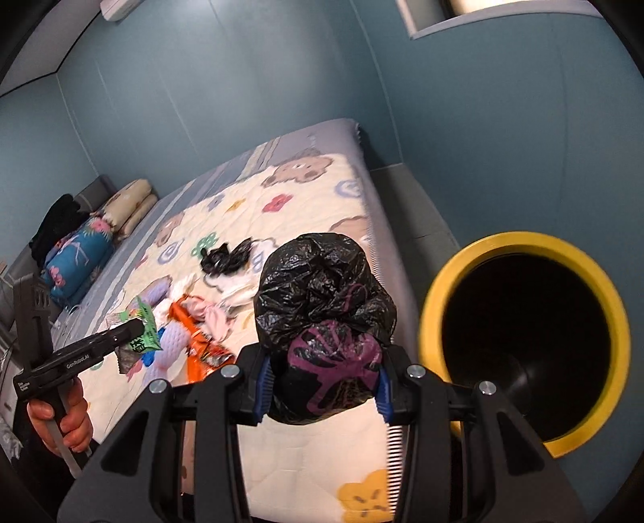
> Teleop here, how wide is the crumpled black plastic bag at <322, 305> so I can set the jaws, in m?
roughly 0.057 m
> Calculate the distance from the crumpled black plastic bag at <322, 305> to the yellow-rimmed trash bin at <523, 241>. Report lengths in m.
roughly 0.302 m
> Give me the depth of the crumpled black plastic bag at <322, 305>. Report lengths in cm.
roughly 9.2 cm
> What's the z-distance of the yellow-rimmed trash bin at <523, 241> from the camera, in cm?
roughly 24.1 cm
